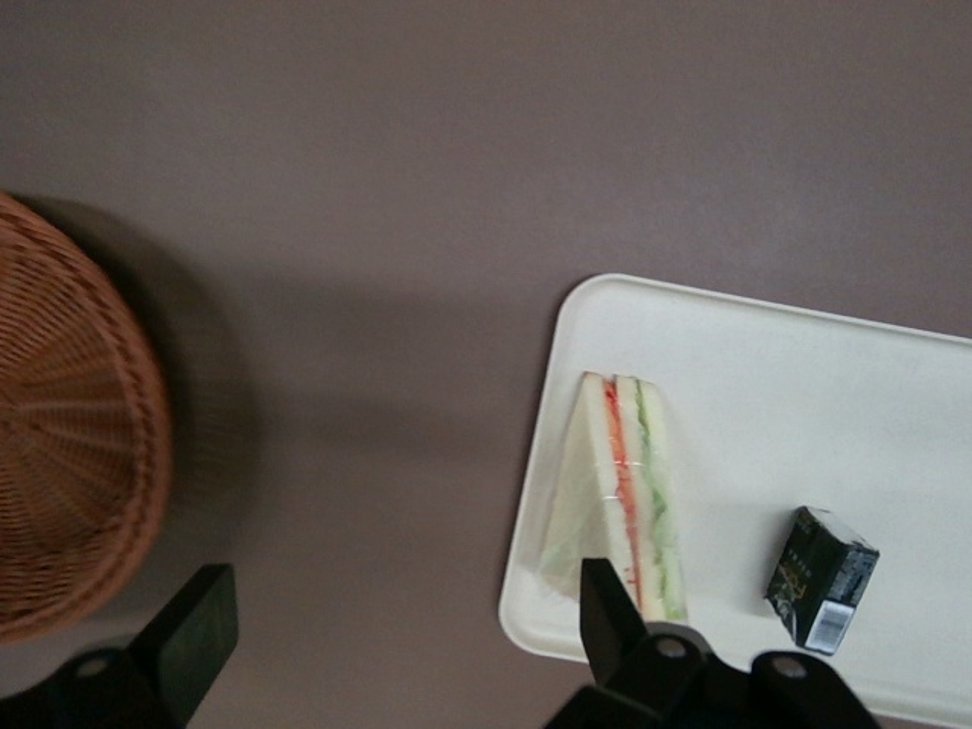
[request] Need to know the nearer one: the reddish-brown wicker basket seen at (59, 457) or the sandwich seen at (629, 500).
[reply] In the comparison between the reddish-brown wicker basket seen at (59, 457) and the sandwich seen at (629, 500), the closer to the camera is the sandwich.
